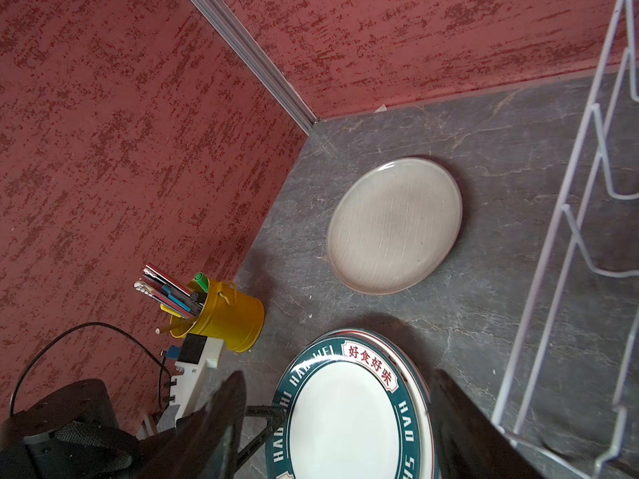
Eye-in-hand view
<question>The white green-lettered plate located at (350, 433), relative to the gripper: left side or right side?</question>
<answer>right</answer>
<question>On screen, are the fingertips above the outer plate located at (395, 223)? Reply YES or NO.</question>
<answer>NO</answer>
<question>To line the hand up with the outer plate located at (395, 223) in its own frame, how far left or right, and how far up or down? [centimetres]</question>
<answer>right: 8.7 centimetres, down: 7.2 centimetres</answer>
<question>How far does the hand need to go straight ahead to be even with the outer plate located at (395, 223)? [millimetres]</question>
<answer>297 millimetres</answer>
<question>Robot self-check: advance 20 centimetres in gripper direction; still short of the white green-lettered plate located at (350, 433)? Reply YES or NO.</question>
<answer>NO</answer>
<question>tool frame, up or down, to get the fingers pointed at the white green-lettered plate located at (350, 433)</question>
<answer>down</answer>
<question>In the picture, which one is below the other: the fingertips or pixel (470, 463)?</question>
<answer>pixel (470, 463)</answer>
